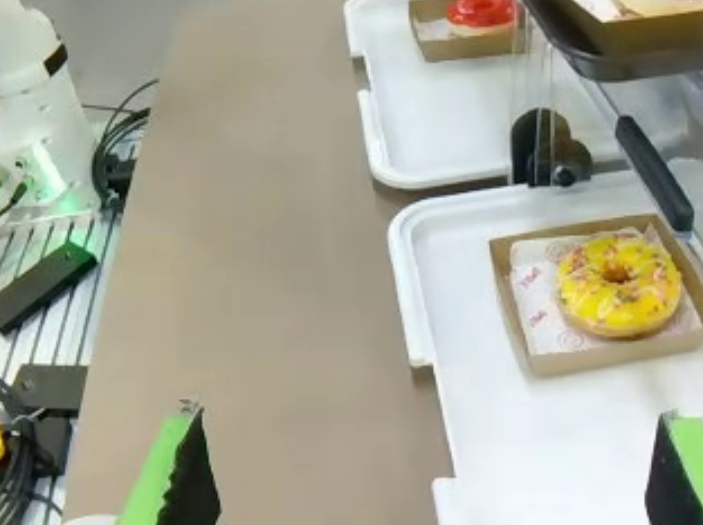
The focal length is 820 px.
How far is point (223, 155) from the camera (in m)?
0.841
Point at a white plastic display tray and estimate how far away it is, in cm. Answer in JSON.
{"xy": [434, 117], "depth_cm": 83.9}
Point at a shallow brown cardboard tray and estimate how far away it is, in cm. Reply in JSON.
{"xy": [430, 10], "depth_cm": 102.9}
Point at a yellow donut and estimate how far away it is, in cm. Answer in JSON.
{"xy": [621, 286], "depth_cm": 57.6}
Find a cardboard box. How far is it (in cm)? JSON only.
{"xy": [654, 346], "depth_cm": 54.8}
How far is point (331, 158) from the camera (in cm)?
81.8
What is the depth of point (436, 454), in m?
0.525
